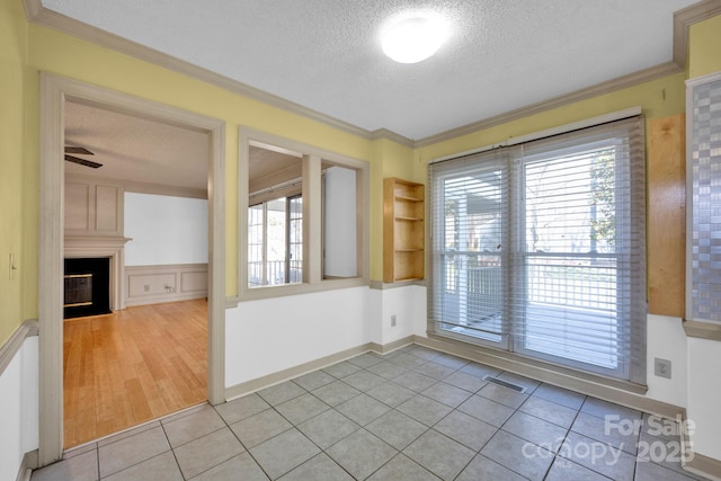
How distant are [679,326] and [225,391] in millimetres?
3439

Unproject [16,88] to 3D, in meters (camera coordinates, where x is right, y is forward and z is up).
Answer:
(-1.72, 1.50, 0.76)

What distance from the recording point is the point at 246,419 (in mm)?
2189

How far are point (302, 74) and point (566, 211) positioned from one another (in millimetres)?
2511

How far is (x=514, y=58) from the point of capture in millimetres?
2123

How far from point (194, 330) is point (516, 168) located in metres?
4.81

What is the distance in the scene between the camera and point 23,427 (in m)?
1.64

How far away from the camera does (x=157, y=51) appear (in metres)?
2.05

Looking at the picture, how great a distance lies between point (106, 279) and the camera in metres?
5.94

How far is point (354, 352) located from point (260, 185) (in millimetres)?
3988

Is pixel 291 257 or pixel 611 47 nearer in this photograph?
pixel 611 47

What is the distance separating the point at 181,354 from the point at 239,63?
127 inches

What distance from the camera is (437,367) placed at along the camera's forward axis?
3.08 m

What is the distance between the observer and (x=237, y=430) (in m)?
2.06

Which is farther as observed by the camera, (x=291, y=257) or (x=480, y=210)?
(x=291, y=257)

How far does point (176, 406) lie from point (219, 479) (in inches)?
41.2

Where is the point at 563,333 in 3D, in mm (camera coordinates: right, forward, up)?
(1806, 2660, -830)

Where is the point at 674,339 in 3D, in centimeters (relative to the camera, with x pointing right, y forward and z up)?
(225, 215, -71)

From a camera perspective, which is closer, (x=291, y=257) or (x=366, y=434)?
(x=366, y=434)

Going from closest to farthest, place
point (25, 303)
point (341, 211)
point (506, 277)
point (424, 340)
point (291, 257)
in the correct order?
point (25, 303) < point (506, 277) < point (424, 340) < point (341, 211) < point (291, 257)

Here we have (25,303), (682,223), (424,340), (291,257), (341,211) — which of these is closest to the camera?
(25,303)

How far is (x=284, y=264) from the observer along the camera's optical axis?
5.82 metres

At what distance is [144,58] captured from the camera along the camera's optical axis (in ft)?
6.70
